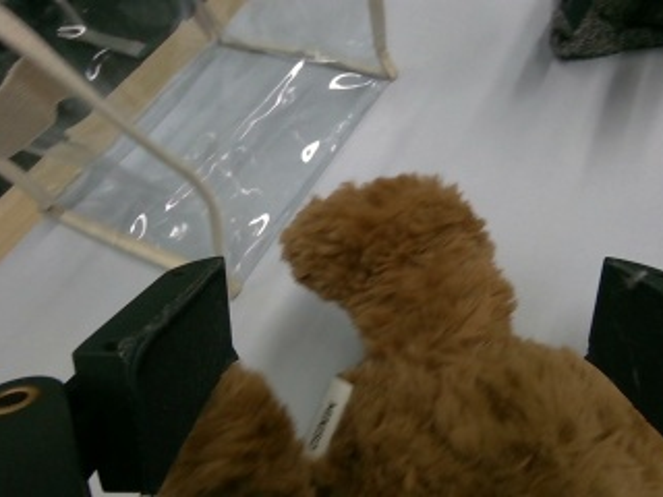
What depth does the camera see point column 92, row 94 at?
0.21 meters

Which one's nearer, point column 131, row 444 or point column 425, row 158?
point column 131, row 444

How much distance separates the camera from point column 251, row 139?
0.40 meters

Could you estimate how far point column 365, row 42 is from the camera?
0.44 meters

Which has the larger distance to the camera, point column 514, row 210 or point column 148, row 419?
point column 514, row 210

